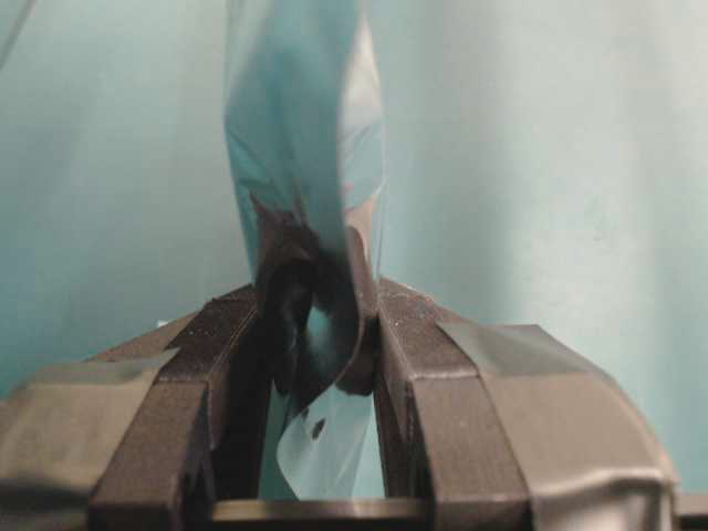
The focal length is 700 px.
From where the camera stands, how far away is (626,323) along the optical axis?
188 mm

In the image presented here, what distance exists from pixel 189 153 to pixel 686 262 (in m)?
0.145

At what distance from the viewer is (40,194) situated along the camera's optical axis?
0.632ft

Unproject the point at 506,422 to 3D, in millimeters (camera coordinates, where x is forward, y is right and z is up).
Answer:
(80, 19, -18)

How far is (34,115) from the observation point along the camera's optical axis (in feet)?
0.677

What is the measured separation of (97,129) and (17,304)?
5.8 centimetres

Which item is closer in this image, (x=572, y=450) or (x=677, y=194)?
(x=572, y=450)

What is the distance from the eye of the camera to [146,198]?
0.195 m

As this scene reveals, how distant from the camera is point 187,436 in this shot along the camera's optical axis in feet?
0.263

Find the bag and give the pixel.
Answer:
(304,166)

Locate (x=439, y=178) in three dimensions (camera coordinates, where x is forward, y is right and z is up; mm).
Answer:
(208, 29, 24)

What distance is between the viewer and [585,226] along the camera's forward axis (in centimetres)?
20.3

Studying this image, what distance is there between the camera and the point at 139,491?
72mm

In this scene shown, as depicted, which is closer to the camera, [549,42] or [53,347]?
[53,347]

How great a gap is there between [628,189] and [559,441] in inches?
6.06

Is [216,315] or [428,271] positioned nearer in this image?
[216,315]

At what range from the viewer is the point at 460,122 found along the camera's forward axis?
0.219m

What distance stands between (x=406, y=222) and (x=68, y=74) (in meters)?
0.114
